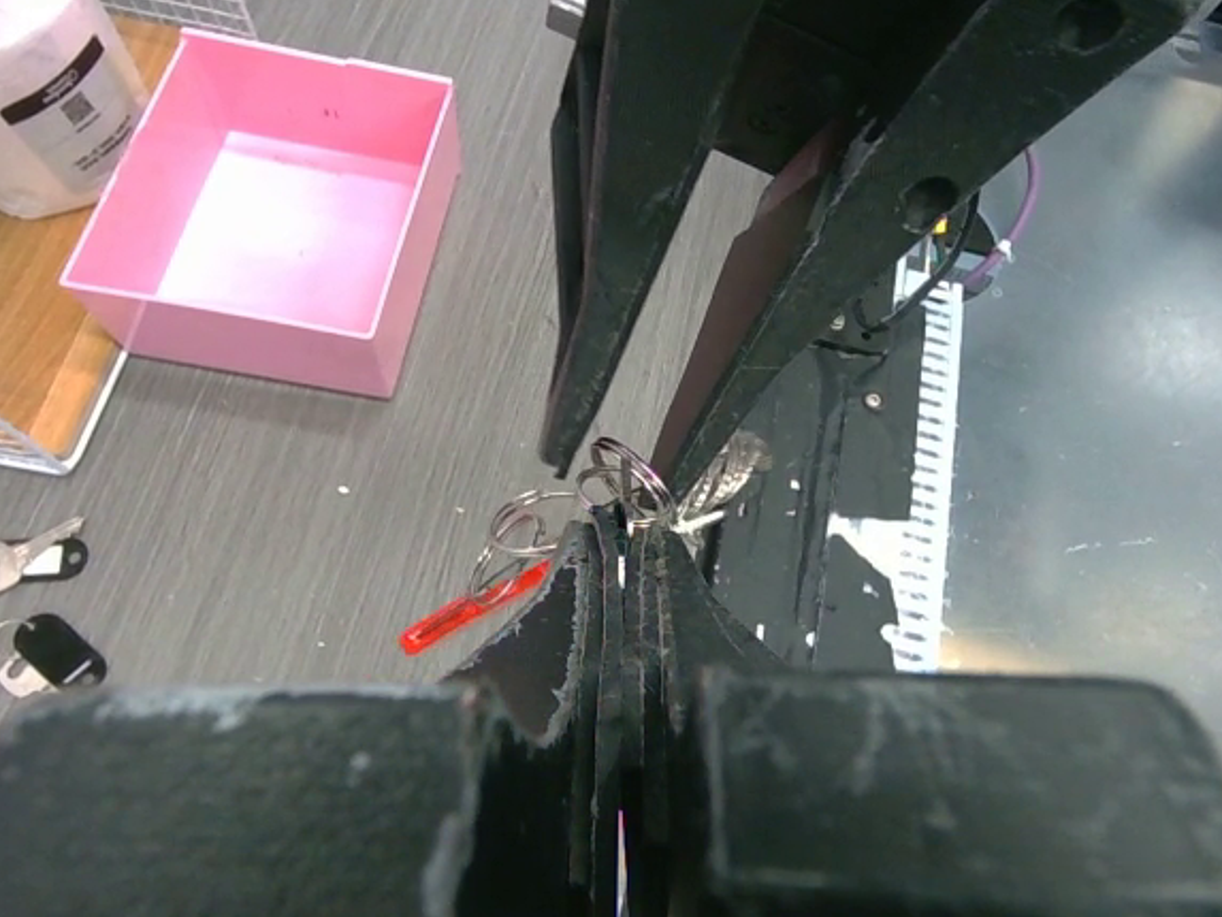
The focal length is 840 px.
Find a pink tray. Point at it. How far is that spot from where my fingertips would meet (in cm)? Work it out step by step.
Where the fingertips would meet: at (627, 542), depth ≈ 14.9 cm
Pink tray: at (263, 233), depth ≈ 49.1 cm
Ahead = object depth − fingertip depth = 49.1 − 14.9 = 34.2 cm
Right of the fingertips ≈ -22.2 cm
Down from the fingertips ≈ -14.0 cm
Distance = √(ahead² + right² + down²) = √(34.2² + (-22.2)² + (-14.0)²) = 43.1 cm
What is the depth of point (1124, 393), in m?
0.525
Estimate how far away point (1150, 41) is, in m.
0.100
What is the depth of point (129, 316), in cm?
41.0
